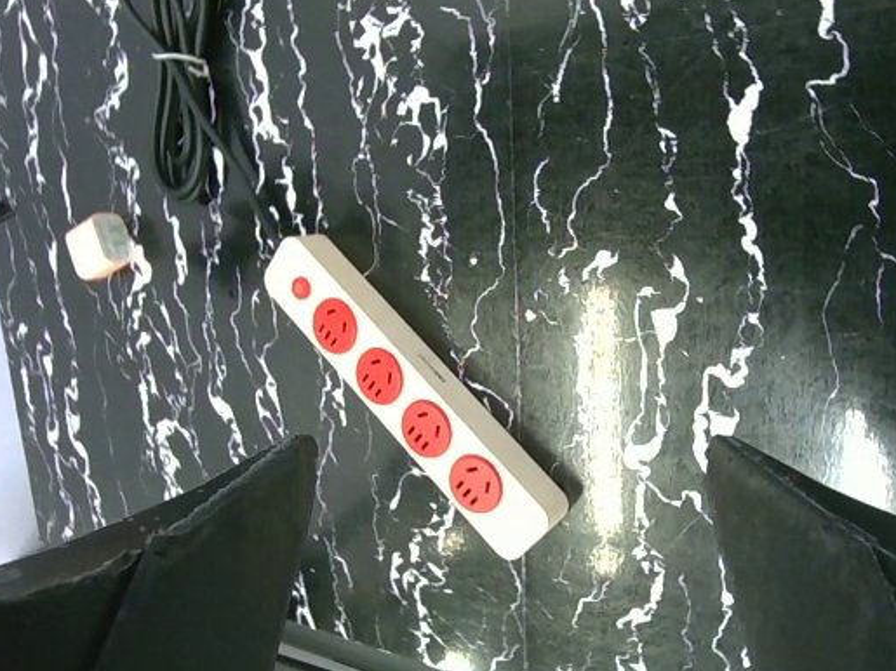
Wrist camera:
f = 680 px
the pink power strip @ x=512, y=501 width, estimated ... 5 centimetres
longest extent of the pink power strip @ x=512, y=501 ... 25 centimetres
